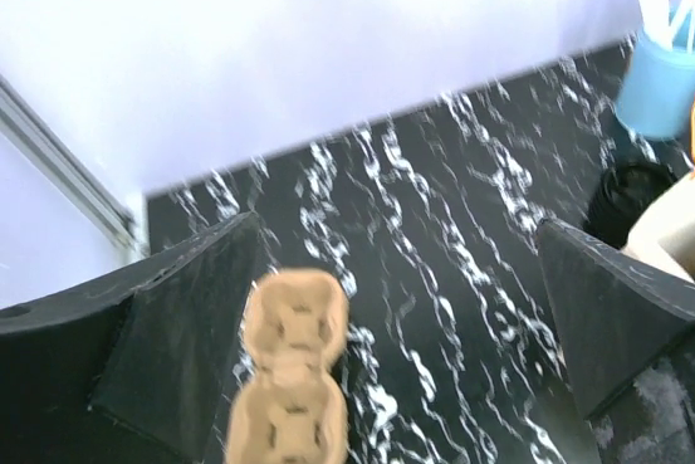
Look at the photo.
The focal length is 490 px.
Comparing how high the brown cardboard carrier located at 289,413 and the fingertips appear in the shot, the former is lower.
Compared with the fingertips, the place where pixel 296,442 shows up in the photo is lower.
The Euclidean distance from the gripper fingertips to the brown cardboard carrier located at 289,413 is 17.0 inches.
